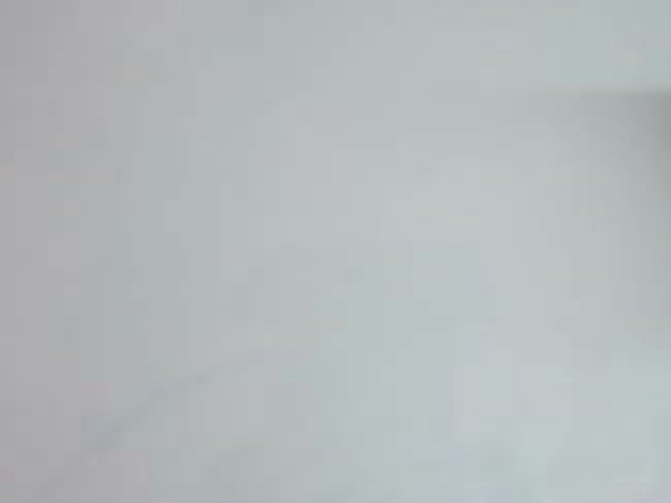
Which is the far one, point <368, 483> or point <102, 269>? My answer is point <102, 269>.
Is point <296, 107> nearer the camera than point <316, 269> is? No.
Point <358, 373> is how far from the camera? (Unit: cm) Approximately 29.0 cm.
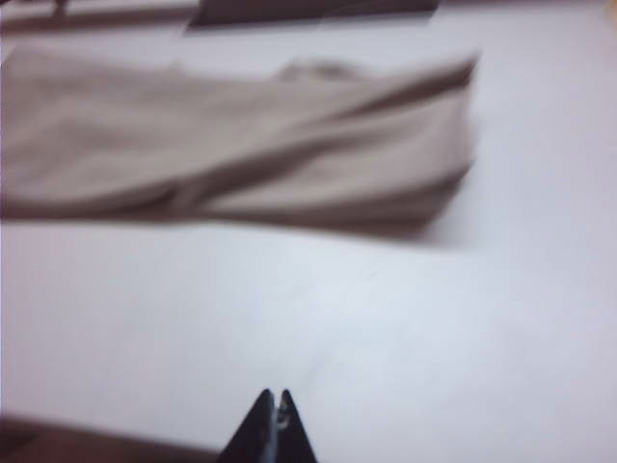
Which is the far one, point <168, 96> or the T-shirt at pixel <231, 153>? My answer is point <168, 96>.
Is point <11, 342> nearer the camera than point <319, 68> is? Yes.
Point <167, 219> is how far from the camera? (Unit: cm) Approximately 37.8 cm.
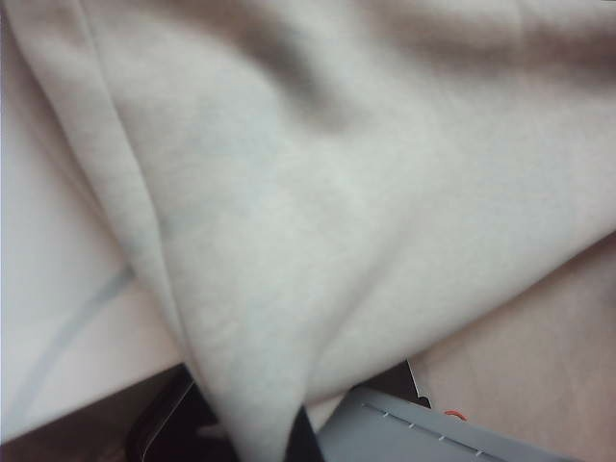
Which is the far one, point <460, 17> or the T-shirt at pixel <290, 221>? My answer is point <460, 17>.
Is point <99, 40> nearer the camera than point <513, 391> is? Yes.
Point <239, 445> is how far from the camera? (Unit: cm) Approximately 7.8 cm.
